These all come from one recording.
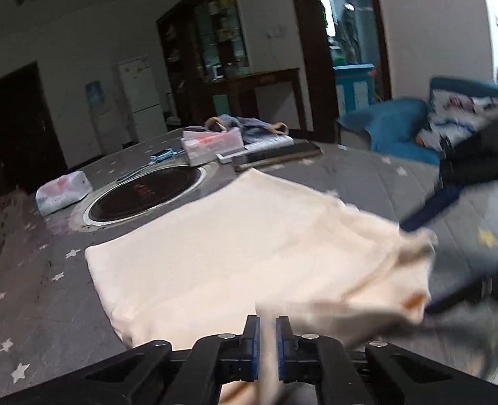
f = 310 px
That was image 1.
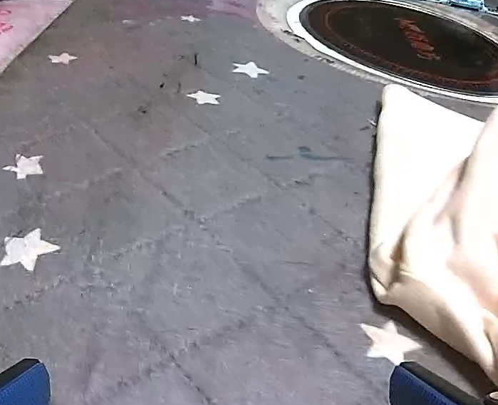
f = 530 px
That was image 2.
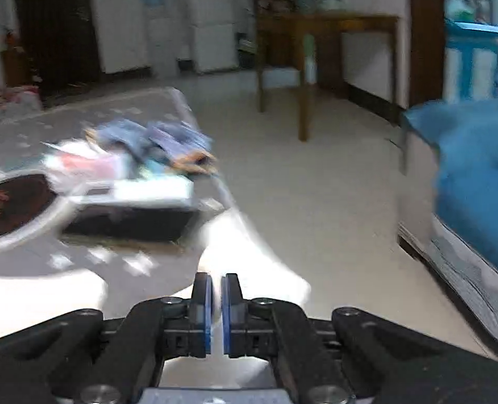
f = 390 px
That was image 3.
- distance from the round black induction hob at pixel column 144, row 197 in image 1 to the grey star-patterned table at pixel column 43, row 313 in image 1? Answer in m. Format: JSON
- {"result_m": 0.298}
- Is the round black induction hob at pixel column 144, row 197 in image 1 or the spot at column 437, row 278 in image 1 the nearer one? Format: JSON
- {"result": "spot at column 437, row 278 in image 1"}
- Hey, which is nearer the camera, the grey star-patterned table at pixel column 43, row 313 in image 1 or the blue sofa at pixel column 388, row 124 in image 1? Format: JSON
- {"result": "grey star-patterned table"}
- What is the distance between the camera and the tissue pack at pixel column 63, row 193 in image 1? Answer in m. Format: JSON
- {"result_m": 0.613}
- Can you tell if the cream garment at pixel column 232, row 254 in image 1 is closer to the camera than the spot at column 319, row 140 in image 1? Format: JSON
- {"result": true}
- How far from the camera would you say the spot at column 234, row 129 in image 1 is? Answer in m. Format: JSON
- {"result_m": 0.637}
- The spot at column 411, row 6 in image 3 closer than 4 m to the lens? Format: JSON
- {"result": true}
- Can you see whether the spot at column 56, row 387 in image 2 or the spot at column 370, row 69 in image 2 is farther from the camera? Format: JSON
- {"result": "spot at column 370, row 69 in image 2"}
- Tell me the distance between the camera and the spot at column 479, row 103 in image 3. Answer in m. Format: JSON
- {"result_m": 1.126}
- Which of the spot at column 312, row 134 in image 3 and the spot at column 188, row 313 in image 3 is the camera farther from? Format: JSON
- {"result": "spot at column 312, row 134 in image 3"}
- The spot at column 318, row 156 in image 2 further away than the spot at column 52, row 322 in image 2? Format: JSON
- {"result": true}
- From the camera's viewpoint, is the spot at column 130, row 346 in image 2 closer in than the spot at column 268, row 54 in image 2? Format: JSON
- {"result": true}
